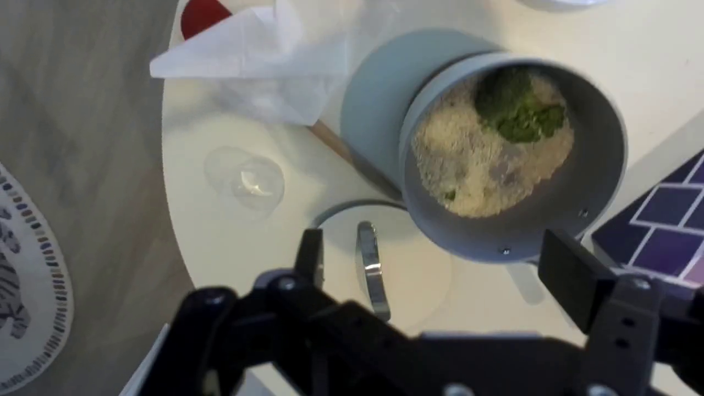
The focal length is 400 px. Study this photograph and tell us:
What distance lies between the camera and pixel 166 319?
161.1 cm

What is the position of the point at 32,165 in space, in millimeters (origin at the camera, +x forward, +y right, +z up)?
(1388, -1109, 118)

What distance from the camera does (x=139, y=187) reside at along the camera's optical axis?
4.544ft

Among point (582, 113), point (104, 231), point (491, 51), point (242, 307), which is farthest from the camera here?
point (104, 231)

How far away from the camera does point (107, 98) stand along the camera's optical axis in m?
1.275

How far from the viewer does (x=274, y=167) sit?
506 millimetres

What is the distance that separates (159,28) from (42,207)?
80.7cm

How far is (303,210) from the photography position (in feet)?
1.739

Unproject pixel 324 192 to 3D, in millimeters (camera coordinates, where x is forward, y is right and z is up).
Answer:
(517, -40, 9)

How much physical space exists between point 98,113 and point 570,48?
1.370 meters

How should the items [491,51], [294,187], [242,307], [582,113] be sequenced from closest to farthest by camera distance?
1. [242,307]
2. [582,113]
3. [491,51]
4. [294,187]

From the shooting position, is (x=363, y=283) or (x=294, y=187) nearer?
(x=294, y=187)

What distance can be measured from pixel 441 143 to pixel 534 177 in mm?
116

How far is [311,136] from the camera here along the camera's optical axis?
486 mm

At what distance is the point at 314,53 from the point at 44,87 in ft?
4.184

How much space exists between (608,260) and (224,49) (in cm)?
49.5

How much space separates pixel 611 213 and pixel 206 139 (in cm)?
50.8

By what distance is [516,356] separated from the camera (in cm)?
8.9

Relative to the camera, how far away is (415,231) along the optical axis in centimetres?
52.5

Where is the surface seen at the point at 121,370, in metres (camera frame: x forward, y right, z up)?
(1.746, -1.008, -0.739)

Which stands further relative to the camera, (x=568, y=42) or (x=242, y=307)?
(x=568, y=42)

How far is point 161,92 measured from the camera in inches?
49.16

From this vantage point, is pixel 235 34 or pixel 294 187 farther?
pixel 294 187
